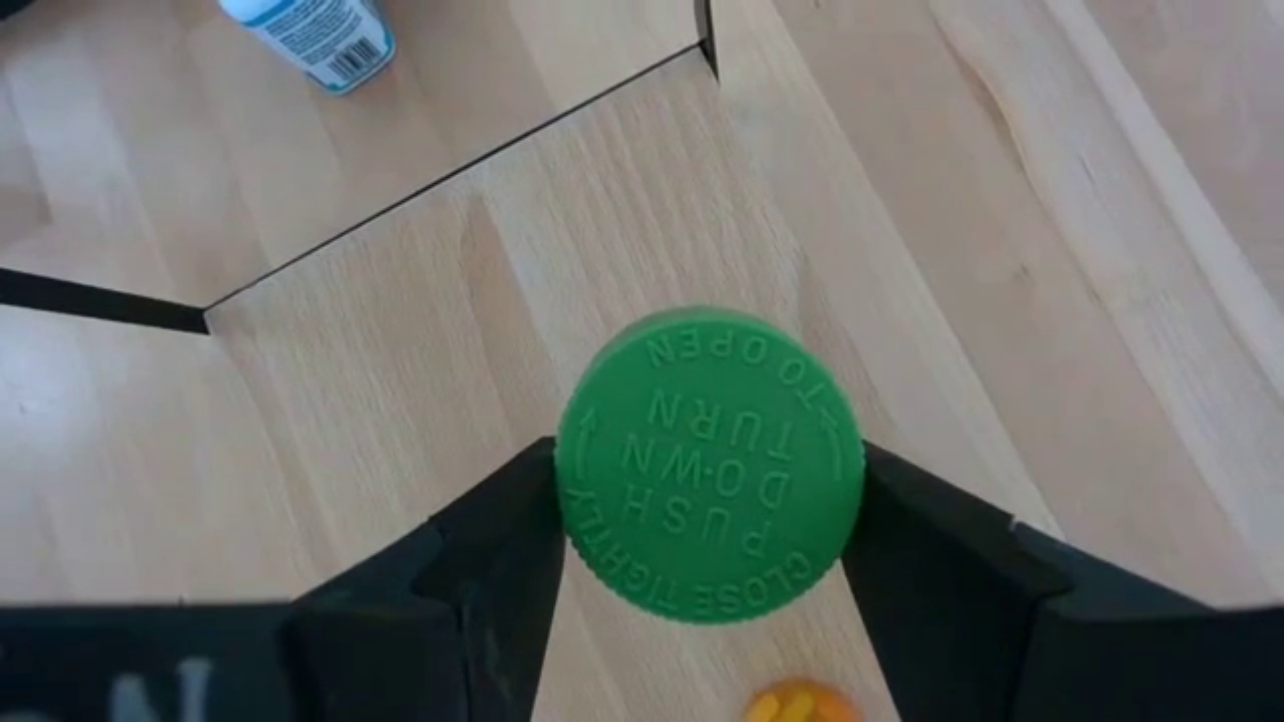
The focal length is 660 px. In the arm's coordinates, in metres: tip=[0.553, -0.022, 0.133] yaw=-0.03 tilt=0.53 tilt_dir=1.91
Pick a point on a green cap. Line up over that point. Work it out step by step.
Green cap: pixel (711, 452)
Going straight down, the gripper lands at: (706, 470)
Offset right in the picture ≈ 0.003 m
Offset up in the picture ≈ 0.003 m
Picture right, in the arm's axes = (cos(yaw), sin(yaw)) = (cos(-0.03), sin(-0.03)) = (1.000, -0.030)
Picture up, in the arm's axes = (-sin(yaw), cos(yaw)) = (0.030, 1.000)
Move = offset right · picture right + offset up · picture up = 0.003 · (1.000, -0.030) + 0.003 · (0.030, 1.000) = (0.003, 0.003) m
Target = tip + move = (0.553, -0.022) + (0.003, 0.003) = (0.556, -0.019) m
Length of the move = √(0.003² + 0.003²) = 0.004 m
Lined up to begin with (within 0.02 m)? 0.004 < 0.02, so yes
